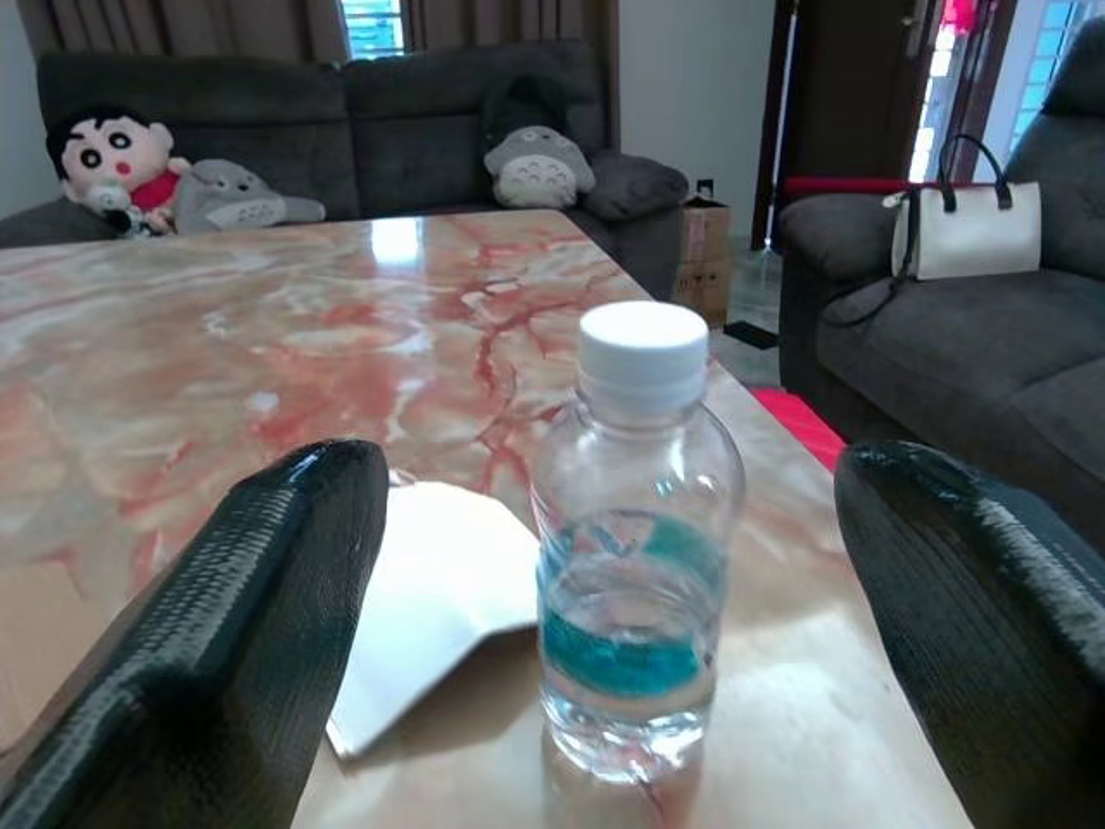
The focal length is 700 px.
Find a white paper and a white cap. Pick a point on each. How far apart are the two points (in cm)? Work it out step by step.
White paper: pixel (451, 586), depth ≈ 22.9 cm
White cap: pixel (643, 349), depth ≈ 13.9 cm
Offset across the image ≈ 8.7 cm
Depth offset = 22.9 − 13.9 = 9.0 cm
Total distance = √(offset across the image² + depth offset²) = √(8.7² + 9.0²) = 12.5 cm
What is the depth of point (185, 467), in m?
0.342
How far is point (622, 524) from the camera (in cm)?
15.4
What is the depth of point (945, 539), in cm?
7.2
